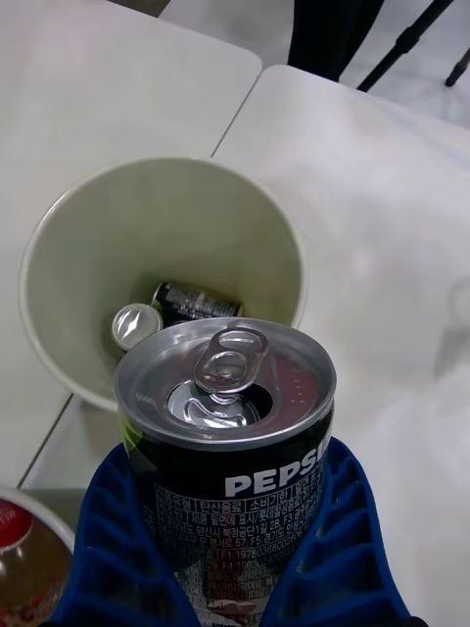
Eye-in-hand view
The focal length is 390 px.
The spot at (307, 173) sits 58 cm from the camera.
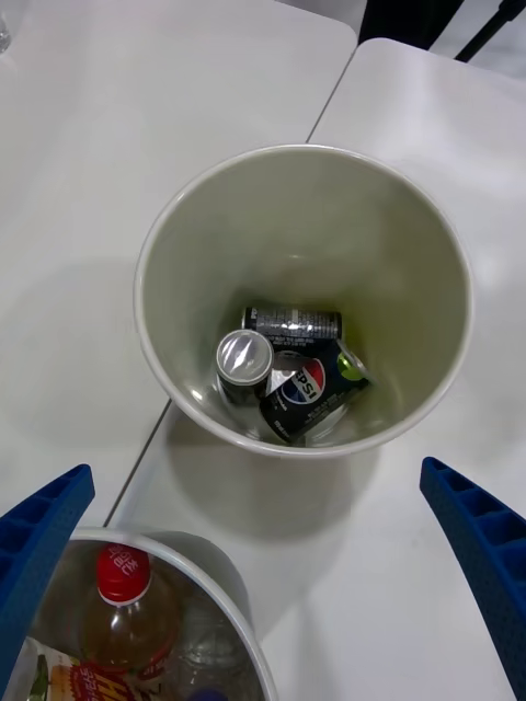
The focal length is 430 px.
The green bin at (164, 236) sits 28 cm from the camera.
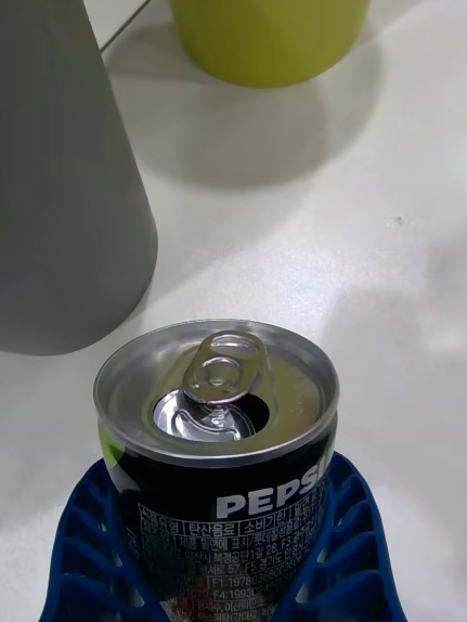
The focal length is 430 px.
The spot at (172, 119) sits 34 cm from the camera.
